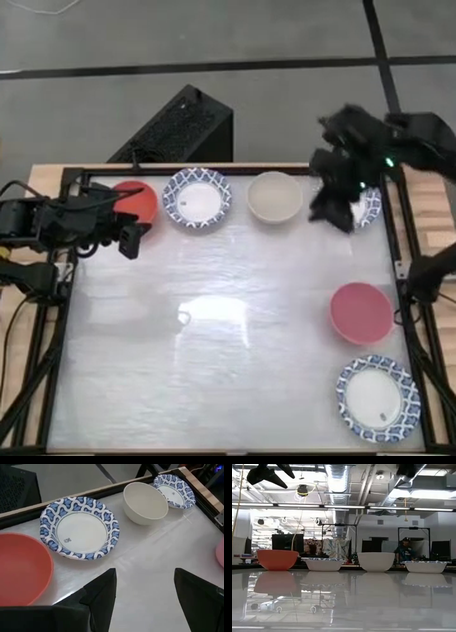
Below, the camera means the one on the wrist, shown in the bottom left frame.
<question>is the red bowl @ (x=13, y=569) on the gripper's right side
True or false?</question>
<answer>false</answer>
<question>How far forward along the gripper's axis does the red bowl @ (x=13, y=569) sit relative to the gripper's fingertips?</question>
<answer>176 millimeters or so.</answer>
